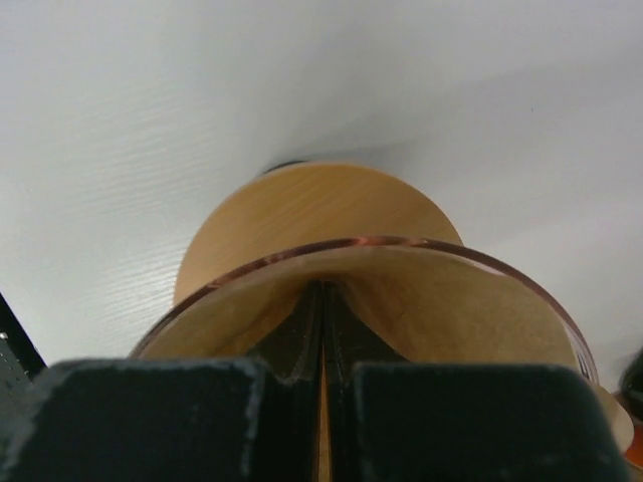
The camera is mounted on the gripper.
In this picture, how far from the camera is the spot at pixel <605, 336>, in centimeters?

36.5

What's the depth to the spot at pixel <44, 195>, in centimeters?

26.3

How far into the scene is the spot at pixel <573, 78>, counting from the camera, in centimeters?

28.4

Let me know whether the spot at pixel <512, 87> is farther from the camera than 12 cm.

yes

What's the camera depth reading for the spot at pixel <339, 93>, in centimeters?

26.7

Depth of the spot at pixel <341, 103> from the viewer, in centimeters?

26.9

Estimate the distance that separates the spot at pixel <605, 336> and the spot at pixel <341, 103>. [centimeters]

32.6

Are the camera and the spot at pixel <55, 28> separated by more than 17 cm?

yes

